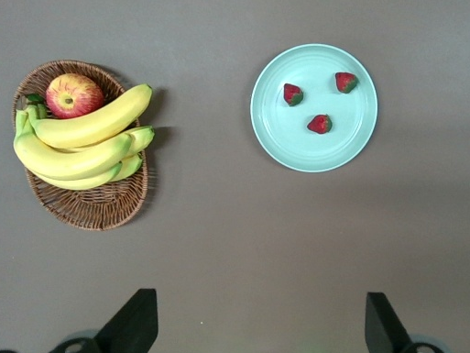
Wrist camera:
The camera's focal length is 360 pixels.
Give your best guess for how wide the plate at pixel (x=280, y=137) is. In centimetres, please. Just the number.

20.0

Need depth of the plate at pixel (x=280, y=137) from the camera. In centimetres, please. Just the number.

58.6

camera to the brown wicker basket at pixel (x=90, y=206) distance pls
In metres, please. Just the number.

0.621

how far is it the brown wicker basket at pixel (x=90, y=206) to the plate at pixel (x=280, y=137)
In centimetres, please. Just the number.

35.7

